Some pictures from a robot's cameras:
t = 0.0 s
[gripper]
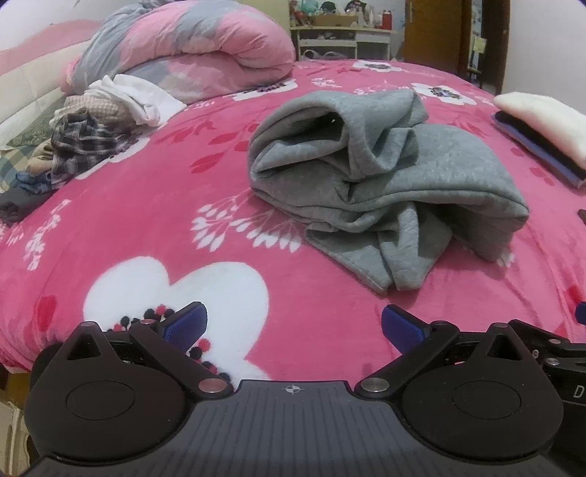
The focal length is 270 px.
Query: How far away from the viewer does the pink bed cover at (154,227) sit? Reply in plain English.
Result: Estimated at 29.1 cm.
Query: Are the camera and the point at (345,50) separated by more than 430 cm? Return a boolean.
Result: False
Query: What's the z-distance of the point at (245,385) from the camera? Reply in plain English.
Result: It's 6.3 cm away.
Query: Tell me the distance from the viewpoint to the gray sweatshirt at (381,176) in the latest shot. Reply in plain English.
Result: Around 20.8 cm.
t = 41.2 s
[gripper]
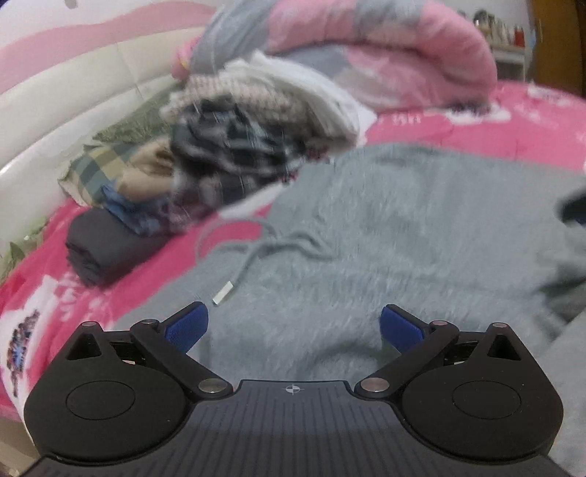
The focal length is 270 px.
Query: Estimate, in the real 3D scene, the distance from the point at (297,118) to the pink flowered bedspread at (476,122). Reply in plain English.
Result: Approximately 34.7 cm.
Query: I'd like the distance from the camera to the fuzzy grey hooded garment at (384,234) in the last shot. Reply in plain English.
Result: It's roughly 21.8 cm from the lens.
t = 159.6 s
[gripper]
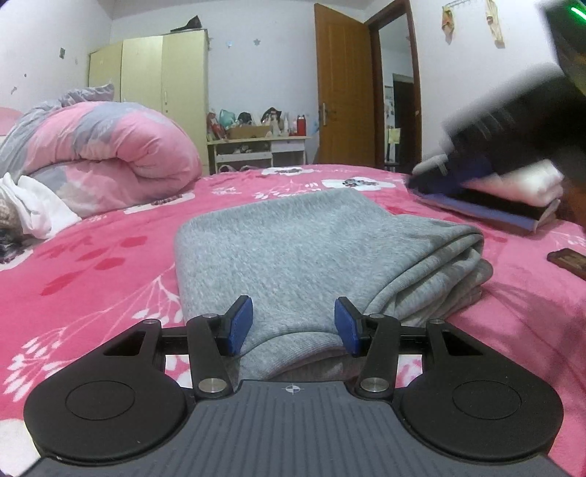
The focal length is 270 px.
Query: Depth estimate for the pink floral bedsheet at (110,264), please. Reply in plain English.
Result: It's about 30.7 cm away.
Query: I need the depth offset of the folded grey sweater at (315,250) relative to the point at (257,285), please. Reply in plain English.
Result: Depth difference is 3.9 cm.
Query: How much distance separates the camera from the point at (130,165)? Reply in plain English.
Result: Somewhere near 63.5 cm.
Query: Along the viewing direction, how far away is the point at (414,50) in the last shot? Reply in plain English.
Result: The depth is 164.8 cm.
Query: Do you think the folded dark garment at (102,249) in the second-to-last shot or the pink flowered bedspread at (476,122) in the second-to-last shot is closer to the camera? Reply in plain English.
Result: Should be the folded dark garment.
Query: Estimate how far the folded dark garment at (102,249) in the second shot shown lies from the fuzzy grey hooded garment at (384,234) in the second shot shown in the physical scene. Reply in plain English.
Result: roughly 28.2 cm
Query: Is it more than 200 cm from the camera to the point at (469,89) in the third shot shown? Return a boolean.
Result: False
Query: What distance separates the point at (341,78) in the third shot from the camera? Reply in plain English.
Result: I'd say 214.1 cm.
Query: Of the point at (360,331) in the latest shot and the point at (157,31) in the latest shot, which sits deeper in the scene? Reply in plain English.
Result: It would be the point at (157,31) in the latest shot.
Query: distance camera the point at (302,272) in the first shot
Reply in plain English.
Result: Depth: 23.4 cm.
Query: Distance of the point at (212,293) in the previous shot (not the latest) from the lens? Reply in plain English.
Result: That's 19.1 cm.
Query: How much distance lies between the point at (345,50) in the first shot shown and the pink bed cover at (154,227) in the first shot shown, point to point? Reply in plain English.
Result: 211.3 cm
